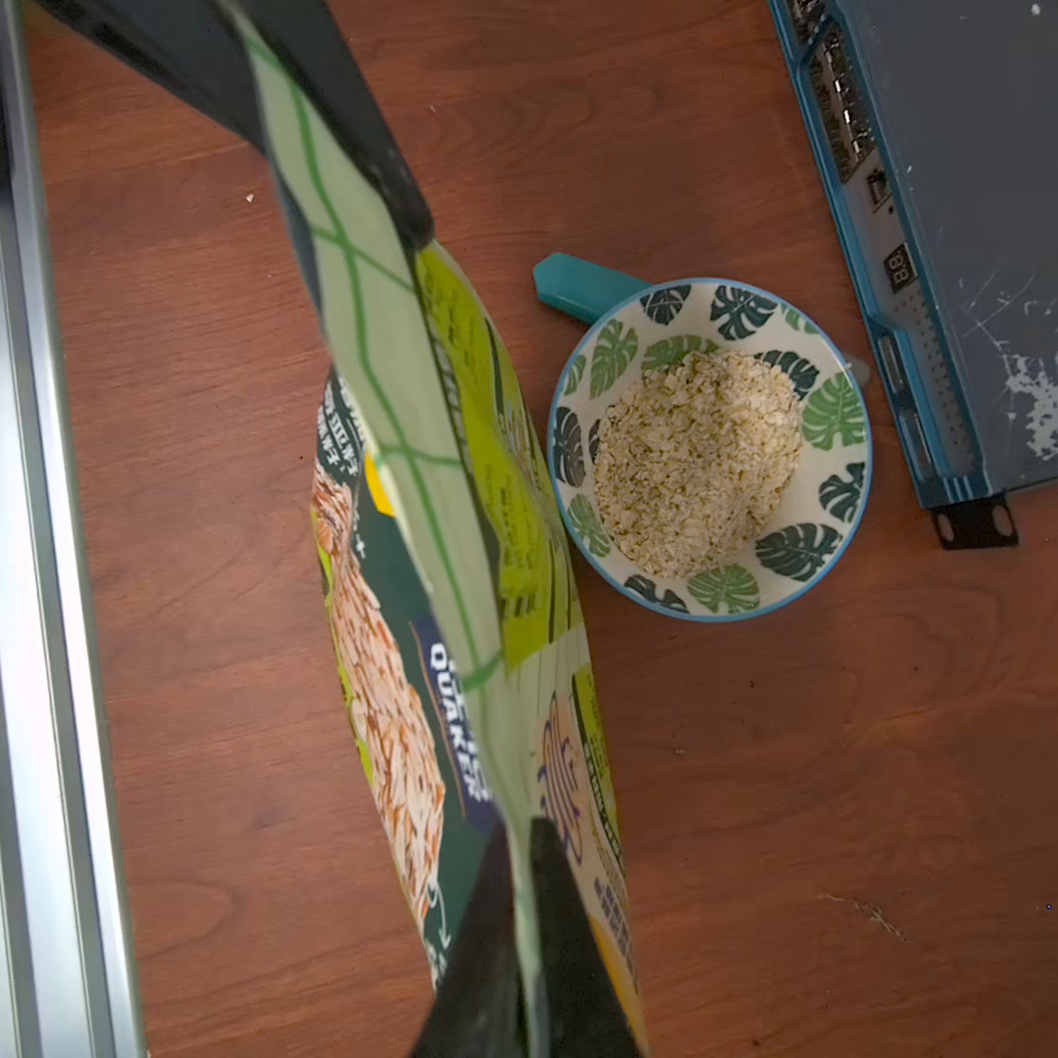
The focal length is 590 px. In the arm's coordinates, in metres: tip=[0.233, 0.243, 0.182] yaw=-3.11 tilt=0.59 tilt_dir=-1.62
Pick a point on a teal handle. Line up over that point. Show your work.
Teal handle: at (583, 282)
Going straight down, the gripper lands at: (512, 693)
Offset right in the image ≈ 0.031 m
Offset up in the image ≈ 0.177 m
Image right, in the arm's axes = (cos(yaw), sin(yaw)) = (cos(-3.11), sin(-3.11)) = (-1.000, -0.032)
Image up, in the arm's axes = (-sin(yaw), cos(yaw)) = (0.032, -1.000)
Move = offset right × image right + offset up × image up = 0.031 × (-1.000, -0.032) + 0.177 × (0.032, -1.000) = (-0.025, -0.178) m
Goal = tip + move = (0.233, 0.243) + (-0.025, -0.178) = (0.208, 0.065) m
Distance to move = √((-0.025)² + (-0.178)²) = 0.180 m
Lined up to begin with (within 0.02 m)? 0.180 ≥ 0.02, so no
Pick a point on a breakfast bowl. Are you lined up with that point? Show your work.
Breakfast bowl: at (833, 420)
Going straight down, the gripper lands at: (512, 693)
Offset right in the image ≈ 0.129 m
Offset up in the image ≈ 0.108 m
Image right, in the arm's axes = (cos(yaw), sin(yaw)) = (cos(-3.11), sin(-3.11)) = (-1.000, -0.032)
Image up, in the arm's axes = (-sin(yaw), cos(yaw)) = (0.032, -1.000)
Move = offset right × image right + offset up × image up = 0.129 × (-1.000, -0.032) + 0.108 × (0.032, -1.000) = (-0.126, -0.112) m
Goal = tip + move = (0.233, 0.243) + (-0.126, -0.112) = (0.107, 0.131) m
Distance to move = √((-0.126)² + (-0.112)²) = 0.169 m
Lined up (within 0.02 m)? 0.169 ≥ 0.02, so no
